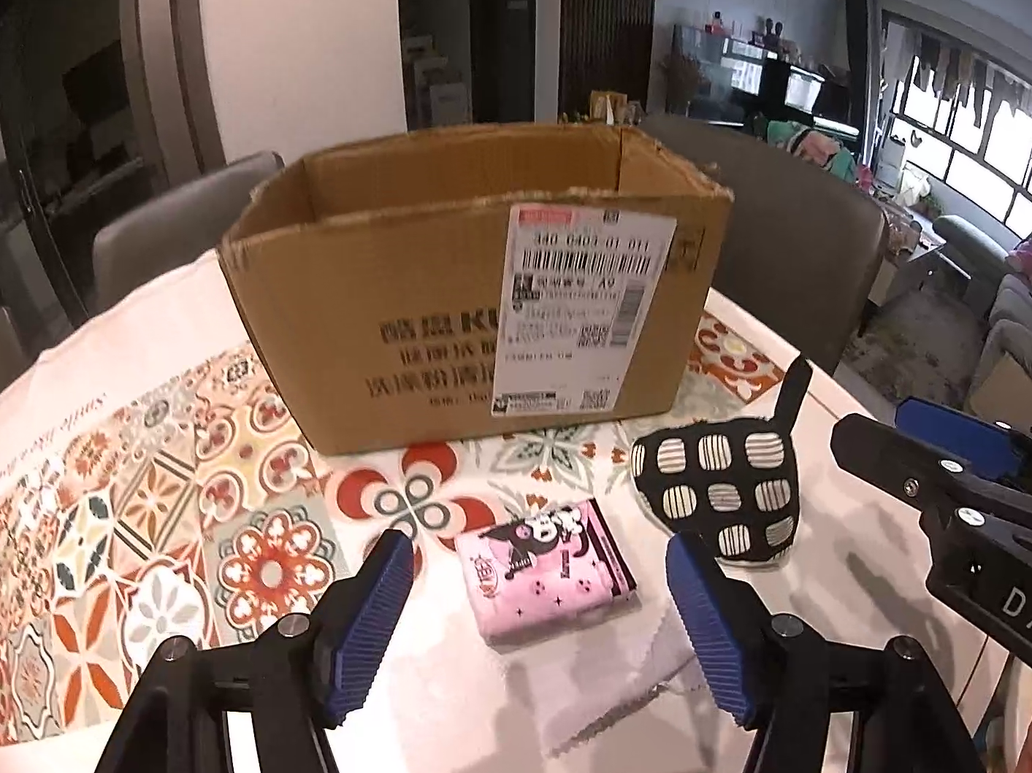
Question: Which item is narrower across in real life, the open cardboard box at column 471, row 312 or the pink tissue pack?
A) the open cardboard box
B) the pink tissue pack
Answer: B

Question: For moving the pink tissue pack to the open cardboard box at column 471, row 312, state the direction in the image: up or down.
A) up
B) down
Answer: A

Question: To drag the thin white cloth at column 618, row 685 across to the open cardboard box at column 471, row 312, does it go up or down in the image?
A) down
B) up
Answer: B

